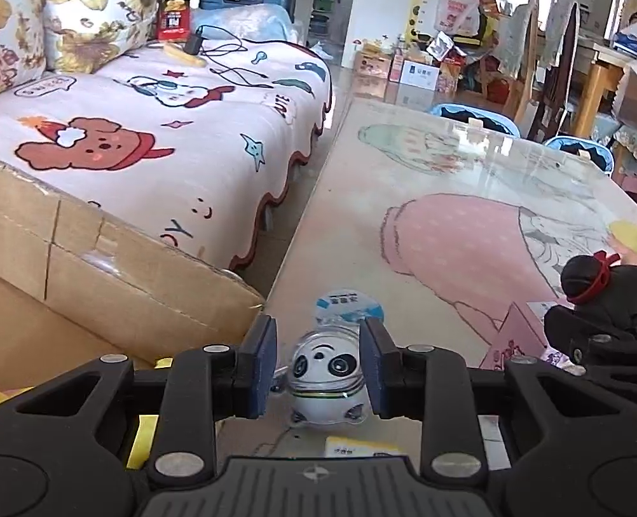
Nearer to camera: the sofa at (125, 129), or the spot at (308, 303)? the spot at (308, 303)
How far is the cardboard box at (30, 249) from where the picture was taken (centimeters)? 25.9 cm.
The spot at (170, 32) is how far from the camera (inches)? Close to 54.8 in.
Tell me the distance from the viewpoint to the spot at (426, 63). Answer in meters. Roughly 3.451 m.
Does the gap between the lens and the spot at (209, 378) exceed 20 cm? Nope.
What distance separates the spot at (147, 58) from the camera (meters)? The depth is 1.187 m.
